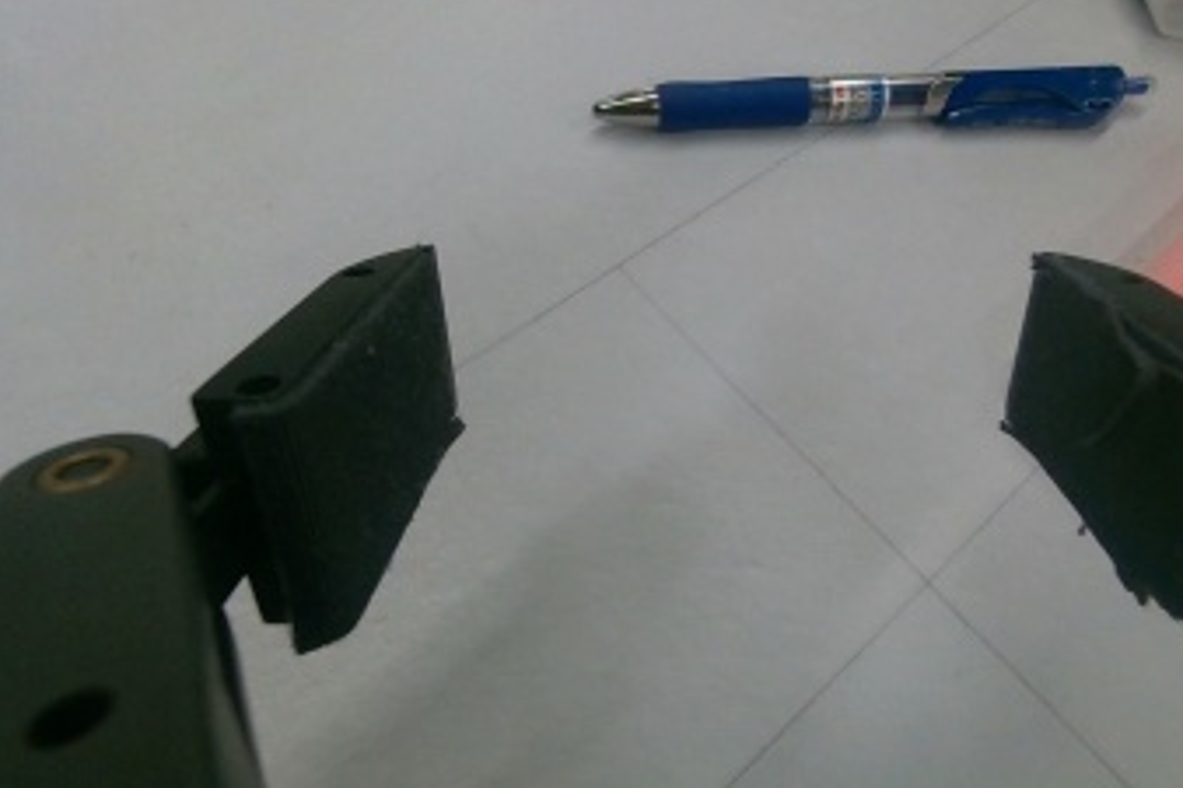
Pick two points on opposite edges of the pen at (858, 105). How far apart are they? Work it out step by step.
Physical size ≈ 14.5 cm
Endpoints: (600, 116), (1142, 94)
Size in pixels = sqrt((1142 - 600)^2 + (116 - 94)^2) = 542 px
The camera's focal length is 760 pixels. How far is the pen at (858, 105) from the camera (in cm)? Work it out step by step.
Distance from the camera = focal length * physical size / size in pixels = 760 * 14.5 / 542 = 20.3 cm
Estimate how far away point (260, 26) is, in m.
0.204
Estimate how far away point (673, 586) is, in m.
0.139
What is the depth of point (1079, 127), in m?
0.202
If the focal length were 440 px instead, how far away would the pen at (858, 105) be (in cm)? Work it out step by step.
Distance from the camera = focal length * physical size / size in pixels = 440 * 14.5 / 542 = 11.8 cm
